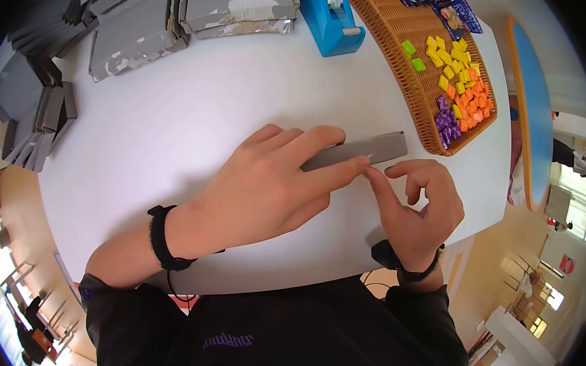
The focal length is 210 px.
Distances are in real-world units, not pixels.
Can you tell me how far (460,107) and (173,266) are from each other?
0.493 m

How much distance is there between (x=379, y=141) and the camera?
18.8 cm

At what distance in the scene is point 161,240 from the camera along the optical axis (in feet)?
0.561

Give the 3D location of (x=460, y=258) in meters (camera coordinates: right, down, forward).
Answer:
(1.673, 0.719, 1.487)

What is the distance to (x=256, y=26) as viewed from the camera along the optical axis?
20.1cm

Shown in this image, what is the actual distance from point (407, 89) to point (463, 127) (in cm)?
14.2

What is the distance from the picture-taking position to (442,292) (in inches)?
11.30

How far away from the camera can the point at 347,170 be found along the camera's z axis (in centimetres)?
15.7

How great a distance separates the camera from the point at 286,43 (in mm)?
229

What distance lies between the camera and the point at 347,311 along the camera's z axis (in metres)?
0.274

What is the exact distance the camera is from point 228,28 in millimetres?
197

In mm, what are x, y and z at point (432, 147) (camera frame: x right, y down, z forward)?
(216, -58, 270)

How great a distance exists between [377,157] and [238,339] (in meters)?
0.256

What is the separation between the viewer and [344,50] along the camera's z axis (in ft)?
0.763

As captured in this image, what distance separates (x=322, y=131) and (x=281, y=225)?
0.275 feet

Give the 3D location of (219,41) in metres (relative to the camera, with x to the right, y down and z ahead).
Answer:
(-0.094, -0.187, 0.217)
